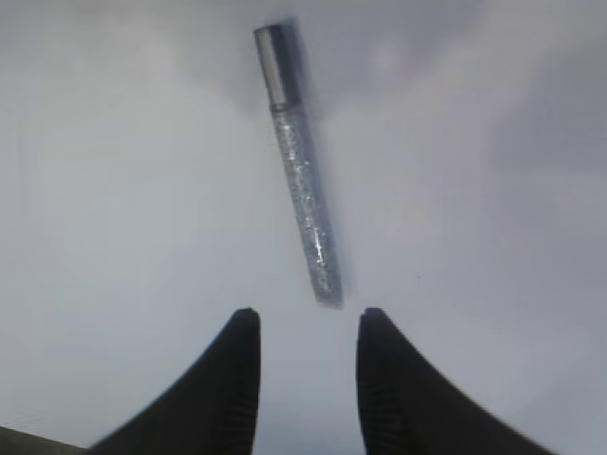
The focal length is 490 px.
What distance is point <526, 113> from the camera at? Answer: I'd say 0.202 m.
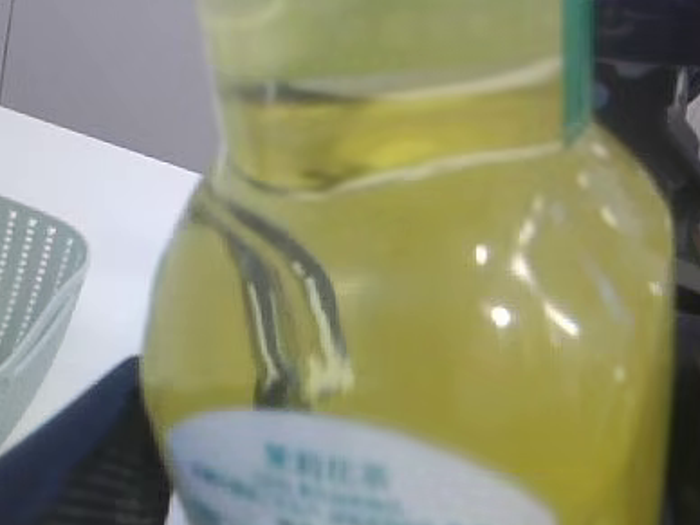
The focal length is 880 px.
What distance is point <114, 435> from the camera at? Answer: I'd say 0.102 m.
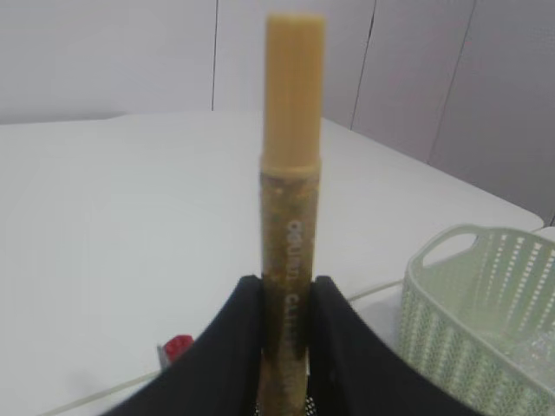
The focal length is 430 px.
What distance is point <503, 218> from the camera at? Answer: I'd say 0.567 m.
